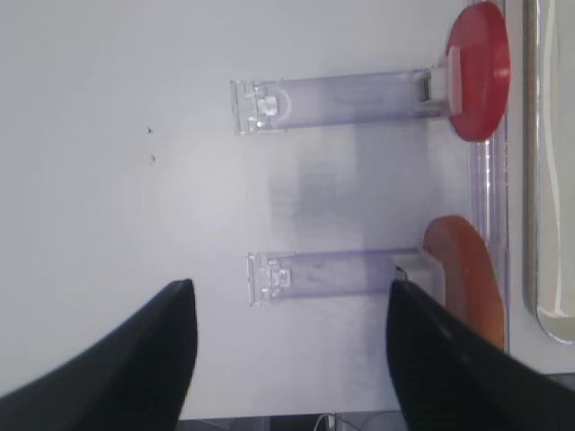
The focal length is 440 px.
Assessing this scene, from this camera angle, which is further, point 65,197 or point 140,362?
point 65,197

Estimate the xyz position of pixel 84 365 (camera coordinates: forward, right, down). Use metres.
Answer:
(0.076, -0.035, 0.029)

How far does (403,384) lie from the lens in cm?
10.5

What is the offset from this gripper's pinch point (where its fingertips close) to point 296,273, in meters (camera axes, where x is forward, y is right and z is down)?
(0.206, 0.005, 0.030)

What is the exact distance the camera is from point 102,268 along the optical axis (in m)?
0.330

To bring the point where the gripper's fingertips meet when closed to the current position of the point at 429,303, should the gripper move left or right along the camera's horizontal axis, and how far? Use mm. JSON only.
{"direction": "right", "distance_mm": 31}

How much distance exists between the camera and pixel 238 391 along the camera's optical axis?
0.339 metres

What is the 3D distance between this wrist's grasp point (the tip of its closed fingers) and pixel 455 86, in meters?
0.196

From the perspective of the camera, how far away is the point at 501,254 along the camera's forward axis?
1.057 feet

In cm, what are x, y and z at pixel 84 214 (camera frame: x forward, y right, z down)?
(32.6, -15.0, 1.3)

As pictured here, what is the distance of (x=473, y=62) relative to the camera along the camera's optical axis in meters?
0.249

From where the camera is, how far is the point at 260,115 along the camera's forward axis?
0.315 metres

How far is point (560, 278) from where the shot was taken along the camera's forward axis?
1.063 feet

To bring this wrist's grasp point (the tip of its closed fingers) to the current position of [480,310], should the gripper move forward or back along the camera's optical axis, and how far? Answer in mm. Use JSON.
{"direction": "forward", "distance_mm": 105}

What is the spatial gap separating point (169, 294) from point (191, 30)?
0.820 ft

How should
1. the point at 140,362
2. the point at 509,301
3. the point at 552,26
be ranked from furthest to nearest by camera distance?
the point at 509,301 → the point at 552,26 → the point at 140,362

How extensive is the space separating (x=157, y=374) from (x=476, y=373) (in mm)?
60

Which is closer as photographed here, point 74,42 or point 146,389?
point 146,389

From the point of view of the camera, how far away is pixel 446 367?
0.081m

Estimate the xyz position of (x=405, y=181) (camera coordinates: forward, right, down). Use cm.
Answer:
(31.8, 8.5, -1.0)

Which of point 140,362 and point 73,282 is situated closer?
point 140,362

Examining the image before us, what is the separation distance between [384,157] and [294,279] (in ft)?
0.365

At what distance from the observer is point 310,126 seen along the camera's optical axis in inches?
12.41

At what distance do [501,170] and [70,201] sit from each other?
1.025ft

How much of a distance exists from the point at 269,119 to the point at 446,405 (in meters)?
0.256

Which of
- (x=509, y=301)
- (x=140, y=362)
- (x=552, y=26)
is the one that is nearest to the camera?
(x=140, y=362)
